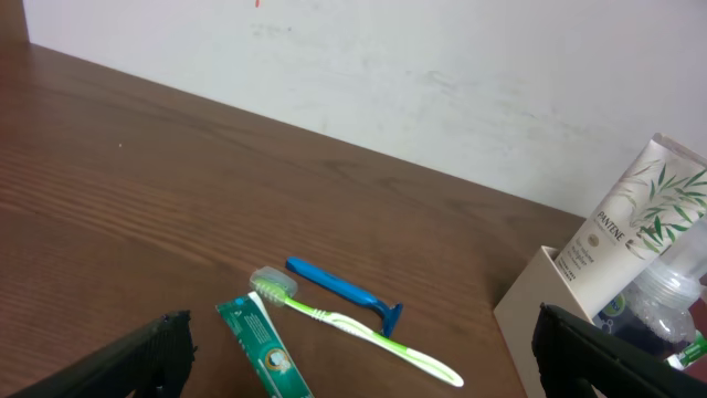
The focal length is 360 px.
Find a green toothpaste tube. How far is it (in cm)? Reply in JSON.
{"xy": [244, 314], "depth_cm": 27.0}
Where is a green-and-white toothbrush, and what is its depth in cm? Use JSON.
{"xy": [271, 291], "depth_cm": 29.4}
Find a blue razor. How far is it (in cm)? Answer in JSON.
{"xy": [301, 266], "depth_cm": 32.8}
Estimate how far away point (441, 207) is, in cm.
52.6
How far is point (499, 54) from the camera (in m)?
0.527
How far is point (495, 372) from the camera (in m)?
0.307
